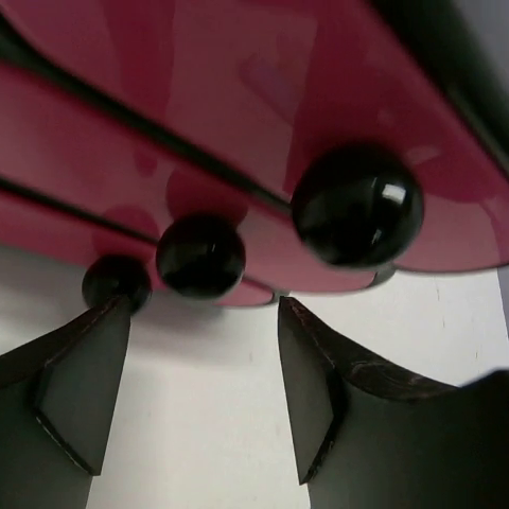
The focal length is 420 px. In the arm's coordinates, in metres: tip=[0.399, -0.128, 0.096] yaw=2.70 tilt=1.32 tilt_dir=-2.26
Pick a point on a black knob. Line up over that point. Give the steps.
Black knob: pixel (357, 198)
Where the gripper would land: (201, 305)
Error right in the picture ~ -0.017 m (measured in the arm's xy plane; from this camera angle, the point appears right of the landing spot)
Error up in the picture ~ 0.010 m
Picture right, in the arm's axes = (cos(yaw), sin(yaw)) = (cos(2.70), sin(2.70)) = (-0.904, 0.427)
Picture up, in the arm's axes = (-sin(yaw), cos(yaw)) = (-0.427, -0.904)
Move = error right * picture right + error up * picture up = -0.017 * (-0.904, 0.427) + 0.010 * (-0.427, -0.904) = (0.011, -0.016) m
Target = tip + move = (0.399, -0.128) + (0.011, -0.016) = (0.410, -0.144) m
Distance to move = sqrt(0.011**2 + (-0.016)**2) = 0.019 m
Lined up before moving (within 0.02 m)? 0.019 < 0.02, so yes
